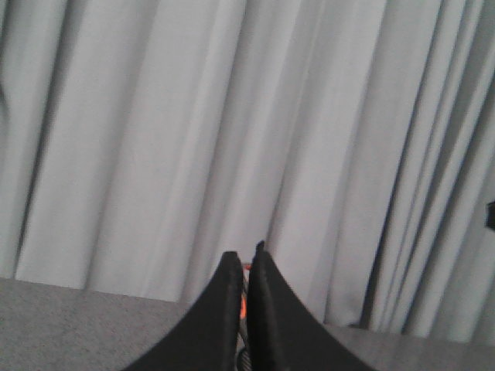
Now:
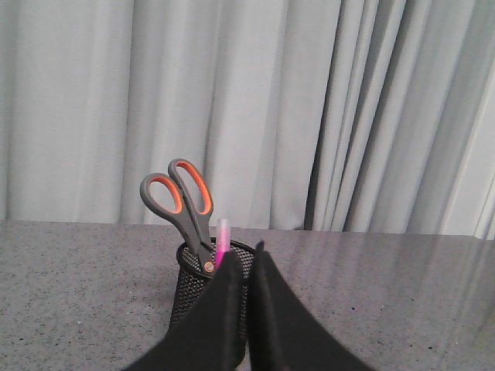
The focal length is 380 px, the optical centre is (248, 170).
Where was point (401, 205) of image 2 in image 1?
[468, 313]
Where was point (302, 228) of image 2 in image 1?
[358, 325]
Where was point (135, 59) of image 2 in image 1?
[214, 154]
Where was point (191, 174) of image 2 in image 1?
hidden
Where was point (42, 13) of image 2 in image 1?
[143, 114]
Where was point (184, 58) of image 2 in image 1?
[257, 156]
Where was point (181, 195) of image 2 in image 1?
hidden
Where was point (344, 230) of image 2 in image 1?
[404, 333]
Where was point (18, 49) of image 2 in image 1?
[119, 143]
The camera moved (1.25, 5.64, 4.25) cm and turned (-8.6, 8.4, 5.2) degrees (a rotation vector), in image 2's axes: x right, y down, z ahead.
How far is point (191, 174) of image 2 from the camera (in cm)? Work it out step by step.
In image 1: hidden, so can't triangulate
Depth ≈ 40.6 cm
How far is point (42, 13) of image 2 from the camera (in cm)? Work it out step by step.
In image 1: (143, 114)
Lens distortion: small
With the camera's turn undone = (143, 114) rotated by (8.6, -8.4, -5.2) degrees = (67, 62)
Parallax in y = 62 - 13 = 49 px
Pixels from centre = 62 - 170 = -108 px
Depth = (focal length * move down - pixels from centre * move ahead) / parallax = (380 * 5.64 - (-108) * 4.25) / 49 = (2143.2 - (-459)) / 49 = 2602.2 / 49 = 53.1 cm
